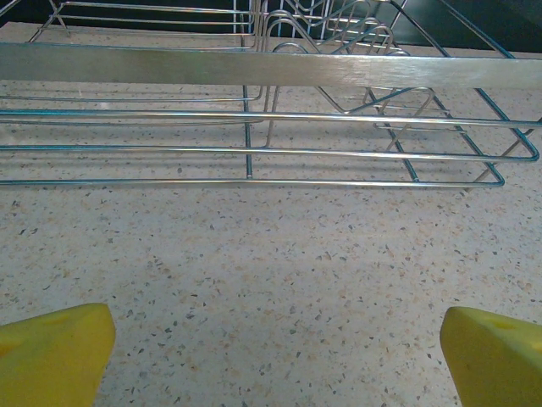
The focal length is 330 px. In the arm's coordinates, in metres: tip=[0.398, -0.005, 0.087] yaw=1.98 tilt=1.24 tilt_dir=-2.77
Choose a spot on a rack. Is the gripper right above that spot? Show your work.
Rack: at (271, 74)
Going straight down, the gripper lands at: (258, 394)
Error right in the image ≈ -0.005 m, after correcting for the viewing angle (in raw pixels, the point is right of the landing spot)
Error up in the image ≈ 0.092 m
Image right, in the arm's axes = (cos(yaw), sin(yaw)) = (cos(1.98), sin(1.98)) = (-0.398, 0.917)
Image up, in the arm's axes = (-sin(yaw), cos(yaw)) = (-0.917, -0.398)
Move = error right × image right + error up × image up = -0.005 × (-0.398, 0.917) + 0.092 × (-0.917, -0.398) = (-0.082, -0.041) m
Goal = tip + move = (0.398, -0.005) + (-0.082, -0.041) = (0.316, -0.046) m
Distance to move = √((-0.082)² + (-0.041)²) = 0.092 m
Lined up (within 0.02 m)? 0.092 ≥ 0.02, so no
